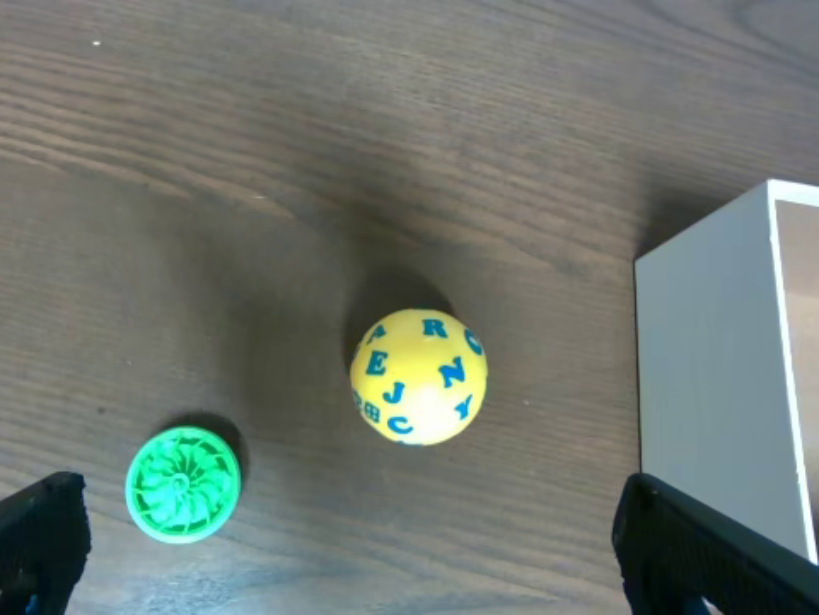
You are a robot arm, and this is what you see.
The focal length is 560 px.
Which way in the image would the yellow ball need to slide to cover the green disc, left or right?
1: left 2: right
1
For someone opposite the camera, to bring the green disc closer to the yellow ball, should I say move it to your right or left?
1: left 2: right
1
